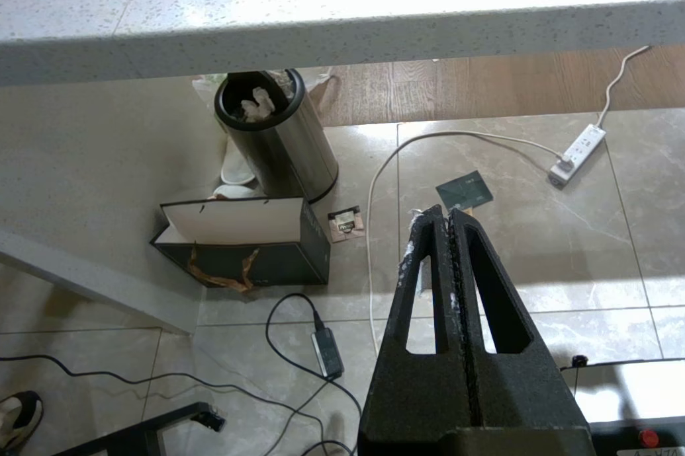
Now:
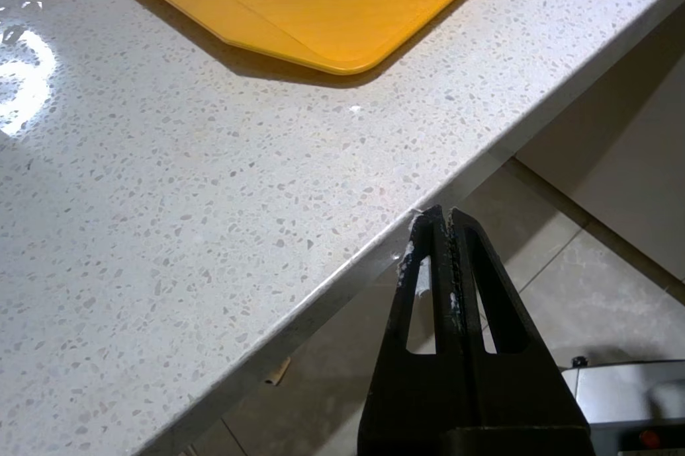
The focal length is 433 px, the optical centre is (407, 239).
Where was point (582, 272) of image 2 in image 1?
[680, 252]
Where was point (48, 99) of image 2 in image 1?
out of view
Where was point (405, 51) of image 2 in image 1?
out of view
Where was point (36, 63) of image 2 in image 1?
out of view
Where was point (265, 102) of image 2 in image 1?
out of view
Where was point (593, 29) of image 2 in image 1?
out of view
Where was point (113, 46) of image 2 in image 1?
out of view
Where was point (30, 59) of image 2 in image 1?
out of view
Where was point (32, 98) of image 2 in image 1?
out of view
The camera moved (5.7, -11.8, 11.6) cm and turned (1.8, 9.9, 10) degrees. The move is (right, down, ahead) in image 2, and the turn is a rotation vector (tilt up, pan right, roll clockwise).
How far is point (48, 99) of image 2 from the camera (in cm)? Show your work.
In image 1: out of view, so can't triangulate
Estimated depth ≈ 26.9 cm
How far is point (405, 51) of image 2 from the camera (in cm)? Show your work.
In image 1: out of view, so can't triangulate
Estimated depth ≈ 26.8 cm
